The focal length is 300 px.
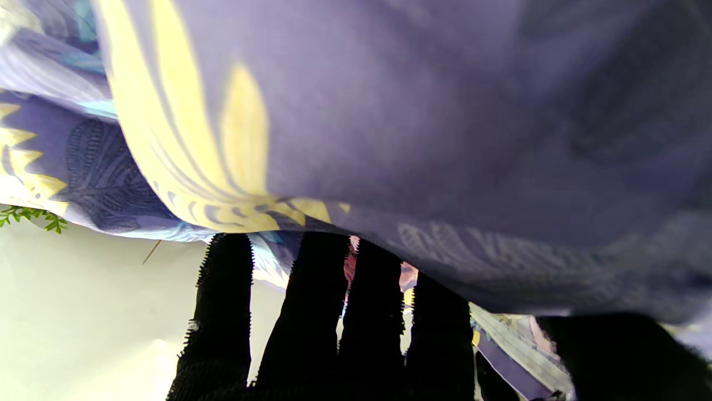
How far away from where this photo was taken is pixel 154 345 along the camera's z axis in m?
0.519

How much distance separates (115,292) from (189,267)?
0.118 metres

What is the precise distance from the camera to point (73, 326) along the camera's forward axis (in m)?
0.477

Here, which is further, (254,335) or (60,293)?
(254,335)

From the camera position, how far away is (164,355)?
0.524 meters

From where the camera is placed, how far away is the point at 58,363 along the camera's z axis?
1.489 feet

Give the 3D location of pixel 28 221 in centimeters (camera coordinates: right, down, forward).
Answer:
(-53.0, 2.9, 49.4)

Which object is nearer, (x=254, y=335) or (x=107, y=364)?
(x=107, y=364)

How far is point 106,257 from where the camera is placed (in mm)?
528

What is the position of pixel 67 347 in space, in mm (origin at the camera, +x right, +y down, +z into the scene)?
(-438, 223, 465)

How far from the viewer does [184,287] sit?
1.873 ft

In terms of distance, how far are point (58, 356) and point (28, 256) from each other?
0.552 feet

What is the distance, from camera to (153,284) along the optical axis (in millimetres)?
547

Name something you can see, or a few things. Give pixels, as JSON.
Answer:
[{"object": "pillowcase", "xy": [423, 140]}]

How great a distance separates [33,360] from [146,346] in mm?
146

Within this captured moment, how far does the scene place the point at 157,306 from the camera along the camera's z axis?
0.539m

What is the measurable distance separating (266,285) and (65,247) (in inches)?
13.92
